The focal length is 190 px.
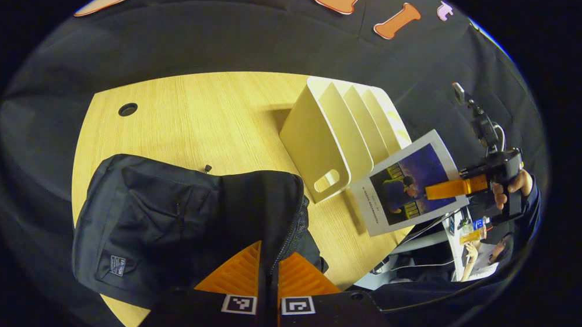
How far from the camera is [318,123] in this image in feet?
1.147

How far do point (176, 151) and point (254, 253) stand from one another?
33.8cm

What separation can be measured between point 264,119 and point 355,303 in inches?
19.55

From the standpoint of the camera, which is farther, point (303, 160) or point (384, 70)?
point (384, 70)

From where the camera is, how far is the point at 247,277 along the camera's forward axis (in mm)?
83

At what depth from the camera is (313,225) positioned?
39.9 cm

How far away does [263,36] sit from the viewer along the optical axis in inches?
17.16

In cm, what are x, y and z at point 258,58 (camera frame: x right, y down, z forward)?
(-9.5, -40.4, 53.1)

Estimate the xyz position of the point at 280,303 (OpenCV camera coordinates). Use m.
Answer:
(-0.002, 0.069, 0.059)

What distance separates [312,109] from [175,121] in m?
0.320

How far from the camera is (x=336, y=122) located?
1.319ft

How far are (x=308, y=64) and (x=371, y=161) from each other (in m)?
0.541

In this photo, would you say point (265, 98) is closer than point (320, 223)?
No

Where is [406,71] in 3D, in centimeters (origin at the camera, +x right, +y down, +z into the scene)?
(70.1, -61.8, 81.8)

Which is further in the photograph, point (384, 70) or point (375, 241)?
point (384, 70)

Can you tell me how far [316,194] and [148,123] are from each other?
1.484ft

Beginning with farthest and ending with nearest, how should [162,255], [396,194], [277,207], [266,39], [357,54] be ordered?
[357,54] → [266,39] → [396,194] → [162,255] → [277,207]

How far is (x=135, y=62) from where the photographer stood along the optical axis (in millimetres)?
294

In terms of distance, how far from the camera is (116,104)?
328mm

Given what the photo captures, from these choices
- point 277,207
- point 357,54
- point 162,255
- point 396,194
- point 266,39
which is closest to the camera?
point 277,207

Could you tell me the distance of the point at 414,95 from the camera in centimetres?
91.5

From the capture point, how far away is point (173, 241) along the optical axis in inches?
9.30

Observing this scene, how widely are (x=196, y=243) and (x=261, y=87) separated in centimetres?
54.5
